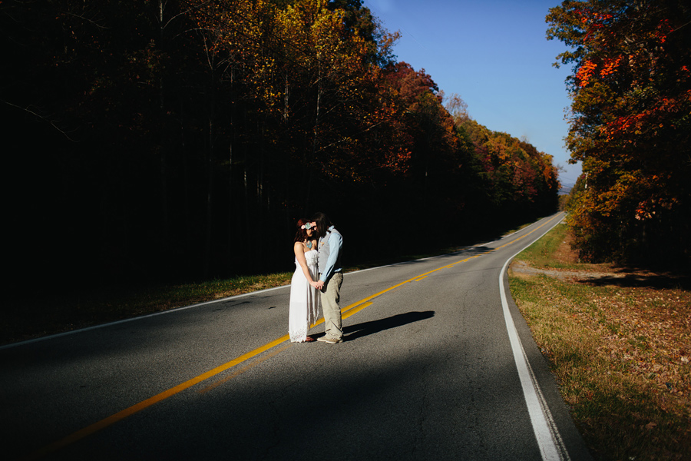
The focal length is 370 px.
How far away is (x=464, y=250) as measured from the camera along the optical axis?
103 ft

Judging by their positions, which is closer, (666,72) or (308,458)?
(308,458)

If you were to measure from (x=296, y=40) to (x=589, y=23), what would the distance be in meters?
11.2

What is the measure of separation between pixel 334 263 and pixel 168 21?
41.6 ft

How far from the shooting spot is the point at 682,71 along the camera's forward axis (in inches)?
317

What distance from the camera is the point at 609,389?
4297 mm

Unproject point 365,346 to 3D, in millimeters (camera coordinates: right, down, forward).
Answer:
(294, 1736, 5605)

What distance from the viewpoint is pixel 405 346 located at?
18.6 ft

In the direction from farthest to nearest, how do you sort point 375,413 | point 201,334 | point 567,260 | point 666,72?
point 567,260 > point 666,72 > point 201,334 > point 375,413

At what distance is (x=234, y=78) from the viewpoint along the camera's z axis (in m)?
16.4

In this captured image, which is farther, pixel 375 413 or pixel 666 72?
pixel 666 72

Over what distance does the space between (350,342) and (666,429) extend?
12.2 feet

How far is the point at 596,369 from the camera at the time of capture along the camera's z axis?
4941 mm

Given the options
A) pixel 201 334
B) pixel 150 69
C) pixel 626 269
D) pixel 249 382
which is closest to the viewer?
pixel 249 382

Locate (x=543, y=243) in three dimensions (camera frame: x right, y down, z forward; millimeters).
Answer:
(19969, 1275, 37531)

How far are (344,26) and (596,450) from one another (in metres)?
20.2

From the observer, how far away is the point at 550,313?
332 inches

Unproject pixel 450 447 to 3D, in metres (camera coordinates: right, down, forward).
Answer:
(0.84, 1.74, 3.00)

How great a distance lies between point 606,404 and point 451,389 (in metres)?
1.58

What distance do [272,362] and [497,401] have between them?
267 cm

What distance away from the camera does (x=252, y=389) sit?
3980mm

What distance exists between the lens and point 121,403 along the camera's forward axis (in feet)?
11.7

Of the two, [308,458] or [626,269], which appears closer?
[308,458]
